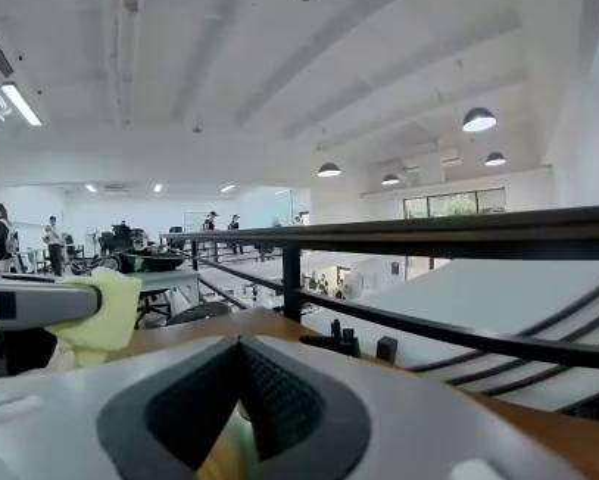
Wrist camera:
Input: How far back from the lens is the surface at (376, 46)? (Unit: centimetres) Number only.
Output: 290
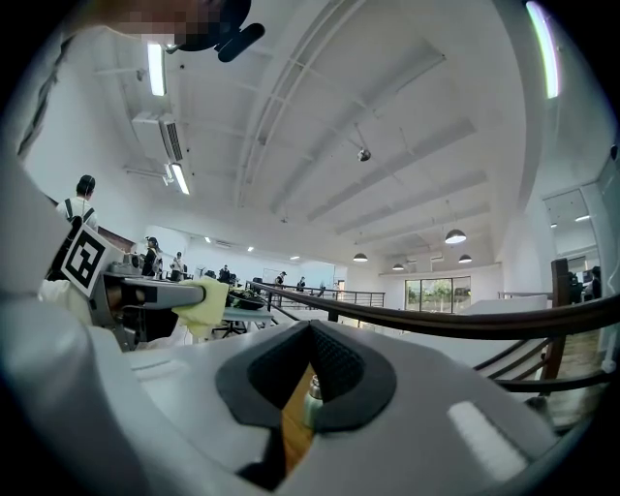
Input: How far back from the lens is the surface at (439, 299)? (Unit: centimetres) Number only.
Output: 478
